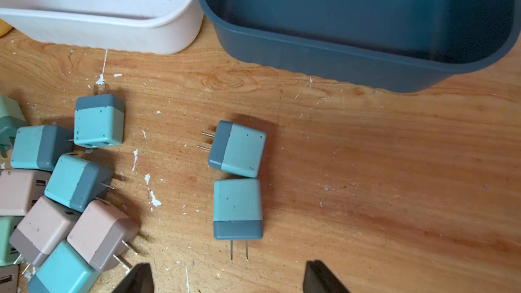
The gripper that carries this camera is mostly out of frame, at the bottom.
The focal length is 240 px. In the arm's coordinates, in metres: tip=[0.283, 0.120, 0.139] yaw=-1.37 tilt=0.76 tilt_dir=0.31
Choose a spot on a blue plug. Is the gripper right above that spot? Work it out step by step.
Blue plug: pixel (236, 207)
Where the gripper would land: (242, 244)
Gap right in the picture ≈ -0.005 m
Gap up in the picture ≈ 0.027 m
Picture right, in the arm's axes = (cos(yaw), sin(yaw)) = (cos(-1.37), sin(-1.37)) = (0.199, -0.980)
Picture up, in the arm's axes = (-sin(yaw), cos(yaw)) = (0.980, 0.199)
Move = gap right · picture right + gap up · picture up = -0.005 · (0.199, -0.980) + 0.027 · (0.980, 0.199) = (0.025, 0.010) m
Goal = tip + move = (0.283, 0.120) + (0.025, 0.010) = (0.308, 0.130) m
Length of the move = √(0.025² + 0.010²) = 0.027 m
Lined up (within 0.02 m)? 0.027 ≥ 0.02, so no
